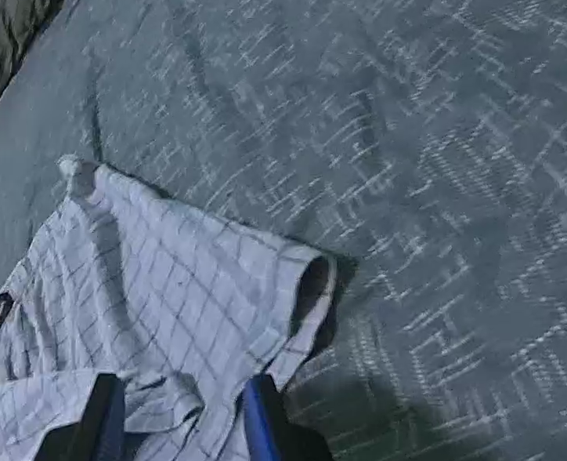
Can you tell how far the spot at pixel (74,122) is from the camera? Give it in centimetres.
=> 38.5
Of the spot at pixel (554,397) and the spot at pixel (443,357), which one is farther from the camera?
=> spot at pixel (443,357)
Tell me the distance between the spot at pixel (514,369) and the spot at pixel (325,239). Give it in centimetres.
=> 7.8
